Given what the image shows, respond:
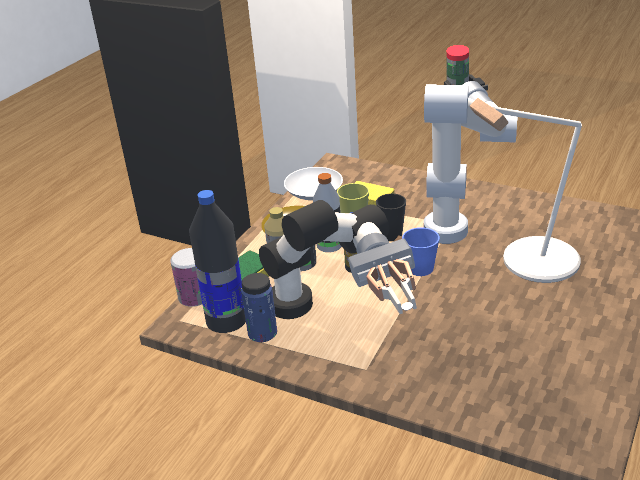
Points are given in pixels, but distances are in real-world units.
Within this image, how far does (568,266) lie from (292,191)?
73.6 cm

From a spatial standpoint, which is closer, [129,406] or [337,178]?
[337,178]

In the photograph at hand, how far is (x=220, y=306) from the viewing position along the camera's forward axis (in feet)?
5.51

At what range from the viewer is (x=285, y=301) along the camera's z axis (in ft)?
5.70

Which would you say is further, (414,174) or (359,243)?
(414,174)

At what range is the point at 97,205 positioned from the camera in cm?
370.3

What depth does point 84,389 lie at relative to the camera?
106.60 inches

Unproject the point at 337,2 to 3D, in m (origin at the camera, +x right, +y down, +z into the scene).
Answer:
(0.064, -0.875, 3.035)

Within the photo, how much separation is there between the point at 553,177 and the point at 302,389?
2389 millimetres

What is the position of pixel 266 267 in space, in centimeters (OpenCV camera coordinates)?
(-11.1, 5.7, 170.4)

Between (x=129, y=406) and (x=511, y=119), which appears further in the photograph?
(x=129, y=406)

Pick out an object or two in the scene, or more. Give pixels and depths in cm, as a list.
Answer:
- can [186,278]: 175.3 cm
- jar [259,307]: 162.8 cm

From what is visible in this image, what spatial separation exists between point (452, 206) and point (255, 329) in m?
0.56

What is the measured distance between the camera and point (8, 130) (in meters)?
4.44

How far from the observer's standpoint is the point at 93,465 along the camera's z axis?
2.43 m

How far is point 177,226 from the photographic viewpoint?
3.35 meters

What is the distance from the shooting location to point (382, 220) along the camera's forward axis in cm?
162.2

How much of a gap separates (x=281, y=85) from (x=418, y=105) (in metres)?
1.21
